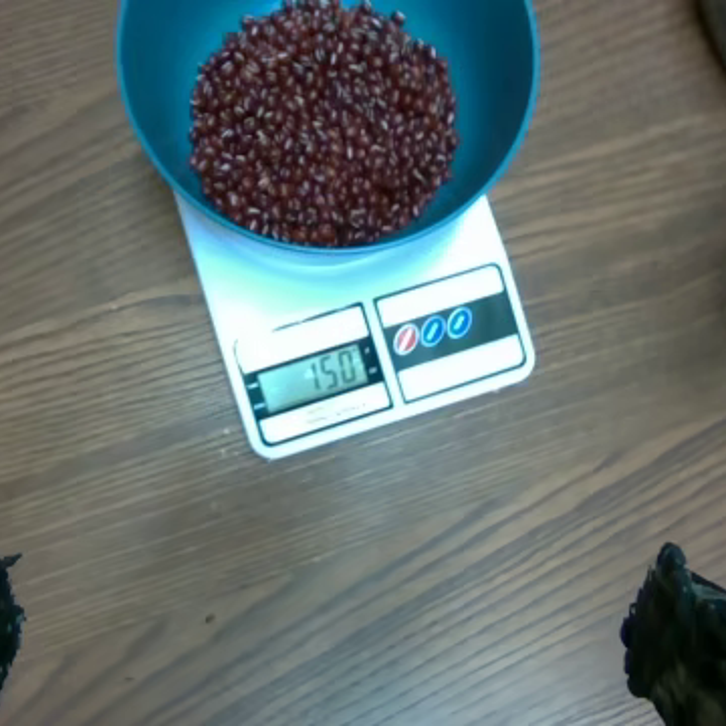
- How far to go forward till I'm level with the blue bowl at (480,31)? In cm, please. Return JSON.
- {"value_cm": 26.4}
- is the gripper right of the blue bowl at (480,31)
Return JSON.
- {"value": false}
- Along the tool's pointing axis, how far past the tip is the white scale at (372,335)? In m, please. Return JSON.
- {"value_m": 0.235}
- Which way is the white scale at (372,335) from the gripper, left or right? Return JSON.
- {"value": "right"}
